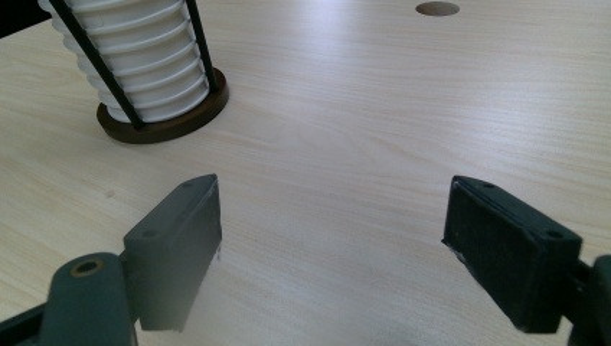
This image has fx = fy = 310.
Operator: camera to the spot at pixel (x=18, y=232) distance pls
Robot: I'd estimate 18.7 cm.
Operator: Which of the spot at pixel (x=487, y=315) and the spot at pixel (x=375, y=81) is the camera farther from?
Robot: The spot at pixel (x=375, y=81) is more distant.
Operator: From this vantage point, how far off is the spot at pixel (x=588, y=175)?
Robot: Somewhere near 17.8 cm.
Operator: what is distance between the spot at pixel (x=286, y=101) and the spot at pixel (x=588, y=175)
Robot: roughly 20.5 cm
Operator: How far from the spot at pixel (x=18, y=232) is the spot at pixel (x=173, y=134)?
Robot: About 10.9 cm apart.
Operator: what depth is the spot at pixel (x=286, y=101) at
Robot: I'd say 25.9 cm.
